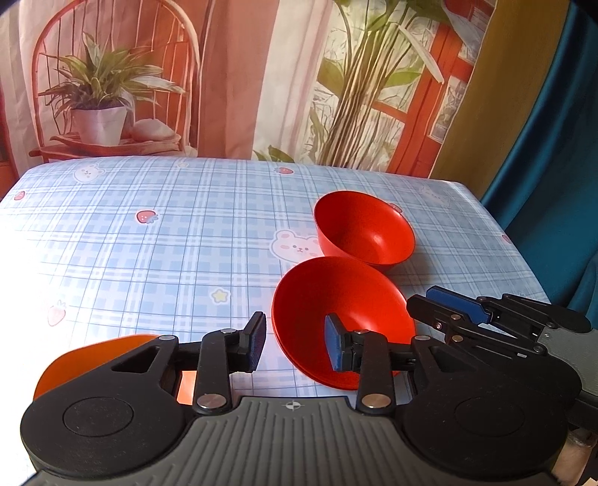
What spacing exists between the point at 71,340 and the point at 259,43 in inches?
18.42

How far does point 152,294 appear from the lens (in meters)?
0.232

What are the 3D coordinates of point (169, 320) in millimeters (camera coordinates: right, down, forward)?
(-106, 59, 219)

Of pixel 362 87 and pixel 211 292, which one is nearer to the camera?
pixel 211 292

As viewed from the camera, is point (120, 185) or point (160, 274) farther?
point (120, 185)

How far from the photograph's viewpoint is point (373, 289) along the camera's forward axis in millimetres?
235

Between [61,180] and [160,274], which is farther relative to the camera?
[61,180]

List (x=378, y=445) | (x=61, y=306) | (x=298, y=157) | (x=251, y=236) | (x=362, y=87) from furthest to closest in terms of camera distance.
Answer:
(x=298, y=157), (x=362, y=87), (x=251, y=236), (x=61, y=306), (x=378, y=445)

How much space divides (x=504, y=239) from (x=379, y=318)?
385 mm

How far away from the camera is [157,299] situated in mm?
229

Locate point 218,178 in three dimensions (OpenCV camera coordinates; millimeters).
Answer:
(-105, -102, 374)

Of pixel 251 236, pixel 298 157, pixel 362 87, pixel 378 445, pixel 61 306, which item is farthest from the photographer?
pixel 298 157

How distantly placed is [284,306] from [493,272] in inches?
13.35

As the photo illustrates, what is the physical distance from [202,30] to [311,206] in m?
0.338

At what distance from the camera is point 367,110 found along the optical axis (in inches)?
17.95

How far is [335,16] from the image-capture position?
327 mm

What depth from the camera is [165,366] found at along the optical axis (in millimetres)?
71

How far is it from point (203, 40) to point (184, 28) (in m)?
0.043

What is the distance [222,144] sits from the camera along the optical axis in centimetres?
50.1

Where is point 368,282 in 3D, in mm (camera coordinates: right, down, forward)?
(65, 27, 236)

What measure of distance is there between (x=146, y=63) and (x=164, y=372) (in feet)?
1.628

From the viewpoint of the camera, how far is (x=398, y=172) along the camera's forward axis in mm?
542

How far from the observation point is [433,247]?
0.358 metres
